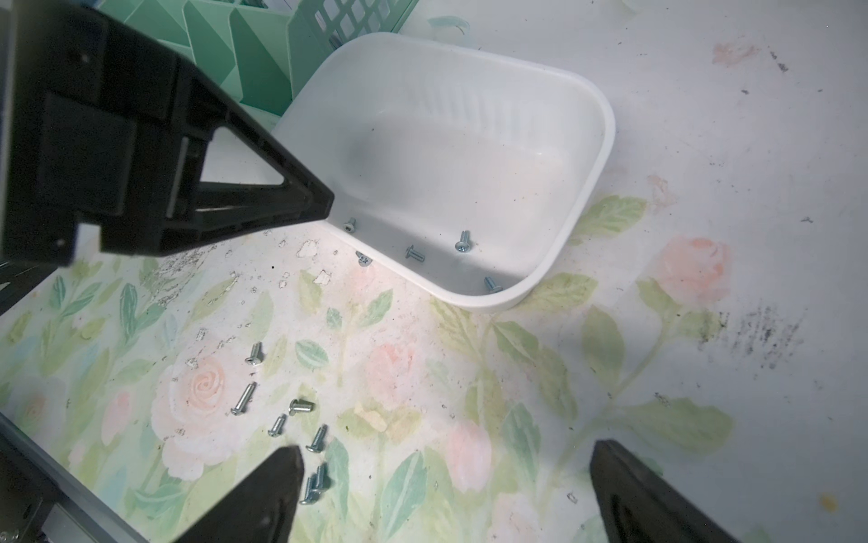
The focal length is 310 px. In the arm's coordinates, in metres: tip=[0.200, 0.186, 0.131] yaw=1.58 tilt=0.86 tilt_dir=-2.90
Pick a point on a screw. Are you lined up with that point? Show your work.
Screw: pixel (314, 447)
Going straight down, the gripper lands at: (485, 428)
Gap right in the picture ≈ -0.125 m
Gap up in the picture ≈ -0.014 m
Picture right, in the arm's axes = (cos(yaw), sin(yaw)) = (cos(1.58), sin(1.58)) = (-0.009, 1.000)
Picture up, in the arm's axes = (-sin(yaw), cos(yaw)) = (-1.000, -0.009)
Move = gap right · picture right + gap up · picture up = -0.125 · (-0.009, 1.000) + (-0.014) · (-1.000, -0.009) = (0.015, -0.125) m
Goal = tip + move = (0.200, 0.186) + (0.015, -0.125) = (0.215, 0.061) m
Length of the move = √(0.015² + (-0.125)²) = 0.126 m
Lined up (within 0.02 m)? 0.126 ≥ 0.02, so no
